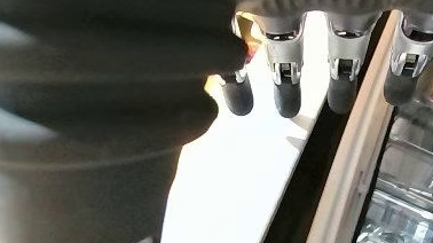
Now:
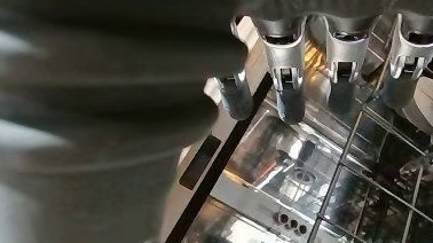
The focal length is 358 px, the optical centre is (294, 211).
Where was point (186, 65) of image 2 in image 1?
on the gripper
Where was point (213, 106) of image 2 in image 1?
on the gripper
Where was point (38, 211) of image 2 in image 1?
on the gripper
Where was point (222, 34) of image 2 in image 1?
on the gripper
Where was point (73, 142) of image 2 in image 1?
on the gripper
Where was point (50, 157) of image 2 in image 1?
on the gripper
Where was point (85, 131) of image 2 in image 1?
on the gripper
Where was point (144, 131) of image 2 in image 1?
on the gripper
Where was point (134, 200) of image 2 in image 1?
on the gripper
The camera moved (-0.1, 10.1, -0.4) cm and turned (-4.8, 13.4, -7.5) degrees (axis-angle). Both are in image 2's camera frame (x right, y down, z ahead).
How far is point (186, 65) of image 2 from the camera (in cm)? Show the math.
Match in image 1: it moves with the camera, so can't triangulate
Depth by eye ≈ 5.3 cm
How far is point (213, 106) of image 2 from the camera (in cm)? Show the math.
Match in image 1: it moves with the camera, so can't triangulate
Depth by eye ≈ 6.1 cm
